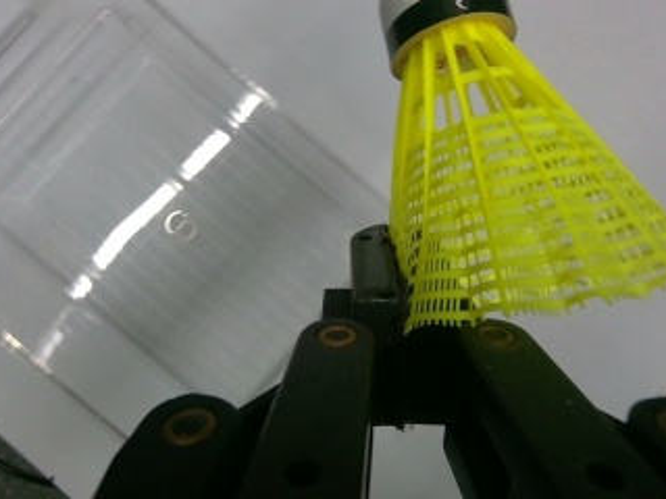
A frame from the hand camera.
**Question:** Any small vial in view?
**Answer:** nope

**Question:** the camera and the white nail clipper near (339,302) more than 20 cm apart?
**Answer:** This photo doesn't show any white nail clipper.

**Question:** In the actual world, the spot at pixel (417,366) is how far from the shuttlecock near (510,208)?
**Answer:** I'd say 3.4 cm.

